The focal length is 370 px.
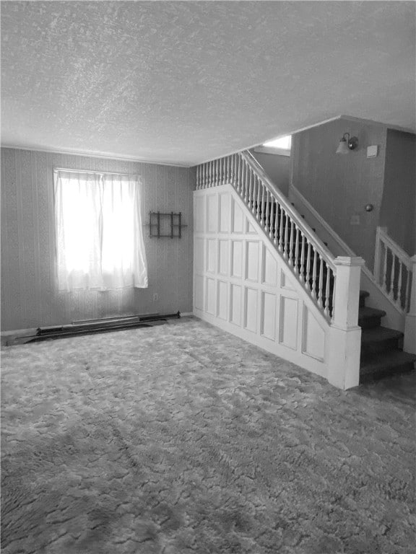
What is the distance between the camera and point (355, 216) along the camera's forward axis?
5160 mm

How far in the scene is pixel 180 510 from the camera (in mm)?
1956

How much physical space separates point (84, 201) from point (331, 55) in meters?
4.02

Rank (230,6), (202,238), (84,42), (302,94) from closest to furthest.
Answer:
(230,6), (84,42), (302,94), (202,238)

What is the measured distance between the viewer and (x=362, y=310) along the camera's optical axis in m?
4.47

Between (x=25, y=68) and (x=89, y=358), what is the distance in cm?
294

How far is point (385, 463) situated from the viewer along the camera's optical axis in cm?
239

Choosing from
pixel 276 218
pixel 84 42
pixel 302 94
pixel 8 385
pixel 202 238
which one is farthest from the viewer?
pixel 202 238

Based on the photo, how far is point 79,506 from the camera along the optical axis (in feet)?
6.48

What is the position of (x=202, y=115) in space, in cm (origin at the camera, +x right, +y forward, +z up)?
(-5, 342, 148)

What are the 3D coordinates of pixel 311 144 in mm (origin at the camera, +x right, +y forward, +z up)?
(1624, 5859, 2077)

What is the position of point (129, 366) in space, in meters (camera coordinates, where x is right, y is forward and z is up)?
(-0.84, 4.03, -0.97)

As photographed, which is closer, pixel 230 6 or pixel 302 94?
pixel 230 6

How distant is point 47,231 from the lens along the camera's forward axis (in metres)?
5.23

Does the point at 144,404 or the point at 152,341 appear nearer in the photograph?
the point at 144,404

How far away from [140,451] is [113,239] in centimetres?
367

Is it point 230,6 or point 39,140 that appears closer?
point 230,6

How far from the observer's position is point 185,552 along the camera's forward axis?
170 centimetres

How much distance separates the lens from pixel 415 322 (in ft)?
13.5

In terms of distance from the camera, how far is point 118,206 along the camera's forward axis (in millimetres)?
5602

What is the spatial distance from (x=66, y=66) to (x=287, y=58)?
141 centimetres

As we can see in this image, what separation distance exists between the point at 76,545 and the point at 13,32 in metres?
2.61

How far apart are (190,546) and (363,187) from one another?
15.3 feet
